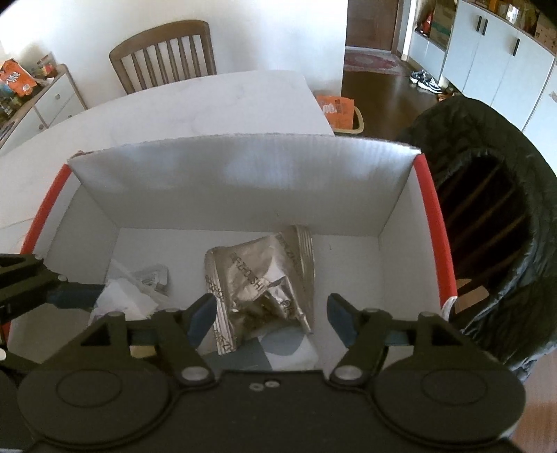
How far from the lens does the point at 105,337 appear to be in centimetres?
7.0

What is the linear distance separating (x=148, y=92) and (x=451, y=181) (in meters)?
0.632

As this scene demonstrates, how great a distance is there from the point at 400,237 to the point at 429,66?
2.634 m

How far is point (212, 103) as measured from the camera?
366mm

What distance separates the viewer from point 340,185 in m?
0.178

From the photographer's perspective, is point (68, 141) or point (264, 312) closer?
point (264, 312)

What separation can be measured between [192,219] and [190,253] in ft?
0.106

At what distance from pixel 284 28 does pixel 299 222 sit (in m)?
1.036

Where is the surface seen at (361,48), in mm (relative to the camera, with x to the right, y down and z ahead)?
(938, -2023, 2105)

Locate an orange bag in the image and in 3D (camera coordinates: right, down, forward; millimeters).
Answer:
[335,109], at (276, -567, 1023)

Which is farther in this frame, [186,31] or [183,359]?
[186,31]

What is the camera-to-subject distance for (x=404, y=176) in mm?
158

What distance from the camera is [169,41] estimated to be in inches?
30.88

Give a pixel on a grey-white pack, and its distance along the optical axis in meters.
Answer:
[278,348], 0.160 meters

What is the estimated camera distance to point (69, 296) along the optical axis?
130 millimetres

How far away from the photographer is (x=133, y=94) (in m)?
0.427

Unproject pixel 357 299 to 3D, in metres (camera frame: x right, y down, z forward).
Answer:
(0.070, 0.050, 0.205)

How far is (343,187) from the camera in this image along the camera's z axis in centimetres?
17.9

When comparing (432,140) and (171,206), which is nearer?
(171,206)

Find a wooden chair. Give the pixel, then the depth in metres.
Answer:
(166, 52), 0.829 metres
